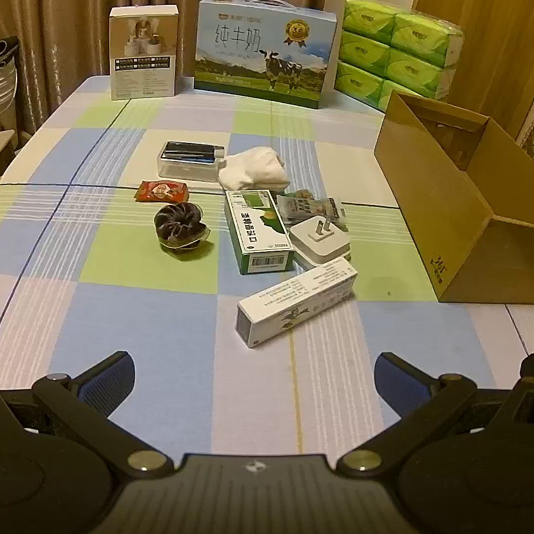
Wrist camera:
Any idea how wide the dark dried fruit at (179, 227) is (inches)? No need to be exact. 2 in
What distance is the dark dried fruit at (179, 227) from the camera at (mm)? 376 mm
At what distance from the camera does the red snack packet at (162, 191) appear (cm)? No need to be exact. 45 cm
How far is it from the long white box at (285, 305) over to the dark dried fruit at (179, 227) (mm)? 142 mm
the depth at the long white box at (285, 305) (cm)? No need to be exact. 31 cm
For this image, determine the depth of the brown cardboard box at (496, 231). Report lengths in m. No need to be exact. 0.31 m
